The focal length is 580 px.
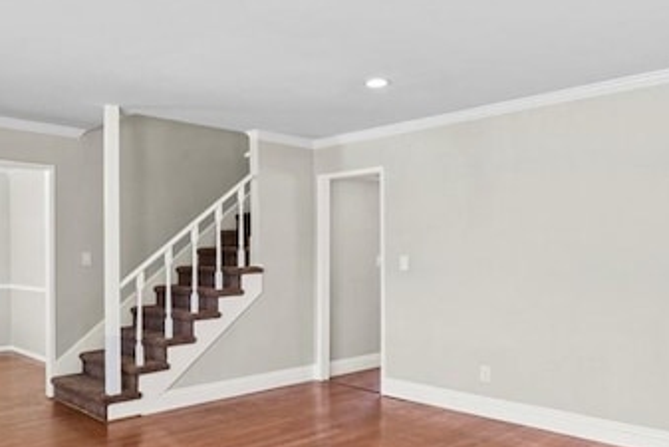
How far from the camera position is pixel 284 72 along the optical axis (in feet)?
12.3

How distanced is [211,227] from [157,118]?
1.27 metres

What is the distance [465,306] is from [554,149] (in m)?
1.39

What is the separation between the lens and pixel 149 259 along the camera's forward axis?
5275 millimetres

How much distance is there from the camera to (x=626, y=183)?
157 inches

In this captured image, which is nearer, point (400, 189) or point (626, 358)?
point (626, 358)

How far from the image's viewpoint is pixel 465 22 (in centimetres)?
297

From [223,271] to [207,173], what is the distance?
1.32 m

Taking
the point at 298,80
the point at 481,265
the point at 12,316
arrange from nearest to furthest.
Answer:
the point at 298,80 < the point at 481,265 < the point at 12,316

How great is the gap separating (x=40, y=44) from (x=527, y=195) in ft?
11.2

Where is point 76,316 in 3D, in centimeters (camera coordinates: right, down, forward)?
(-241, 87, 526)

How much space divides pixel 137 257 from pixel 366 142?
2.48m

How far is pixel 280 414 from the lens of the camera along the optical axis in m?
4.60

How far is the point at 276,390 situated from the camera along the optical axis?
5.38 meters

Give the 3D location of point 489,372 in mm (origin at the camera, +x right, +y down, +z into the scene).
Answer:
(1196, 1168, 4603)

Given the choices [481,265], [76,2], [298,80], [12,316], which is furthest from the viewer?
[12,316]

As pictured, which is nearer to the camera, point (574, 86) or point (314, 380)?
point (574, 86)

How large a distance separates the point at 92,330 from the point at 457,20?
14.1 ft

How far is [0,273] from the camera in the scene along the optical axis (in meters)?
7.23

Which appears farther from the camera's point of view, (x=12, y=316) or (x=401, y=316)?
(x=12, y=316)

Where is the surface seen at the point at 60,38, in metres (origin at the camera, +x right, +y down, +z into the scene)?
(-1.48, -0.99, 3.07)

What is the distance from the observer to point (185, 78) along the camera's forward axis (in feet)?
12.5

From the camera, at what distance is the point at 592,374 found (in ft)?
13.4
